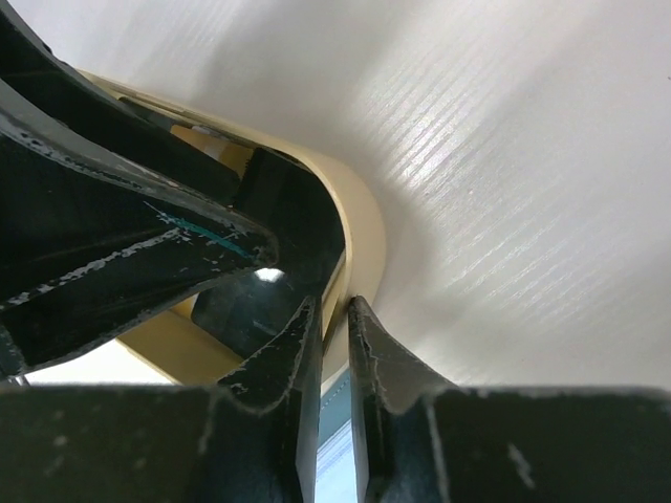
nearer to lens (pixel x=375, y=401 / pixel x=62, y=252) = pixel x=375, y=401
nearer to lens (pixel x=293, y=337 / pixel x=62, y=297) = pixel x=293, y=337
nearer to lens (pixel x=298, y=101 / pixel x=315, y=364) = pixel x=315, y=364
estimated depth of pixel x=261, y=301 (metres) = 0.194
